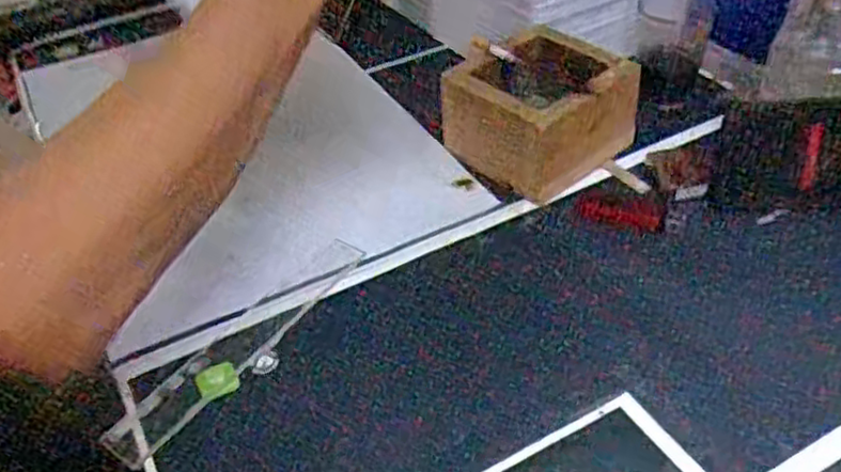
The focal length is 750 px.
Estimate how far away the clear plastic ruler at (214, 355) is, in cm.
52.6
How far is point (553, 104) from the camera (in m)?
0.592
